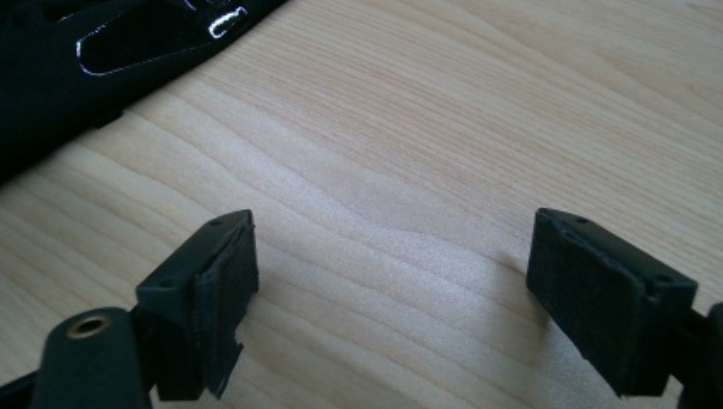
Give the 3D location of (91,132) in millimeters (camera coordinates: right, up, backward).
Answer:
(-95, 26, -129)

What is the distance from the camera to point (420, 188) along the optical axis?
0.121 metres

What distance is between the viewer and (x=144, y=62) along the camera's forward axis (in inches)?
5.38

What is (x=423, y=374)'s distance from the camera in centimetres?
9.4

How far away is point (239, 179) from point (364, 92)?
0.187 feet

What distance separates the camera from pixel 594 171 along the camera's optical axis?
0.411 feet

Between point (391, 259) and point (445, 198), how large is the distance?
2.8cm

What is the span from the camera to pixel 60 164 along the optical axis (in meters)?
0.122

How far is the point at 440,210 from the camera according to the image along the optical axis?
117mm

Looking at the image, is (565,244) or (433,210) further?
(433,210)

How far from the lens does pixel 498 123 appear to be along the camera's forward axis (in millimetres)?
135

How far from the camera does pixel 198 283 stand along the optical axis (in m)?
0.063

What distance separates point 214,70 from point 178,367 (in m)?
0.118

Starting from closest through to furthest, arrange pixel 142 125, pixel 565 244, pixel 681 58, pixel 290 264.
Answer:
pixel 565 244
pixel 290 264
pixel 142 125
pixel 681 58

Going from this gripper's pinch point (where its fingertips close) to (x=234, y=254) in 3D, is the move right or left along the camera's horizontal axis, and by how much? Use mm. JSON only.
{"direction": "left", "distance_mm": 35}

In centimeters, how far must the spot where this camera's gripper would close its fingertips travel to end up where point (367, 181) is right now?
2.0

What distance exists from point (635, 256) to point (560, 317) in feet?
0.071

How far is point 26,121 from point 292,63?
9.2 cm

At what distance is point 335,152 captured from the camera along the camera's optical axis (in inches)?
4.99

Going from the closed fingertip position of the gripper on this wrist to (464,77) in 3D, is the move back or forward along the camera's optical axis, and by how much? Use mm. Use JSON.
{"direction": "forward", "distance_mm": 33}

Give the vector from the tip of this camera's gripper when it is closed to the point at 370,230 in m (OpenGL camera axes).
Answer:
(-0.006, 0.001, 0.000)

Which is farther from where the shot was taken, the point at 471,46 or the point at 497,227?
the point at 471,46

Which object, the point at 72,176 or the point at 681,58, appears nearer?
the point at 72,176

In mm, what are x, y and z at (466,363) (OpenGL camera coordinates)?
(27, -41, -95)

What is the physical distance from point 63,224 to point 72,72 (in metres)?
0.056

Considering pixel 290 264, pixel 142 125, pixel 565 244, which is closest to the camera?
pixel 565 244

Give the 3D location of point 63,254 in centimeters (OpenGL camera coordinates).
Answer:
(-8.6, -1.4, -10.7)
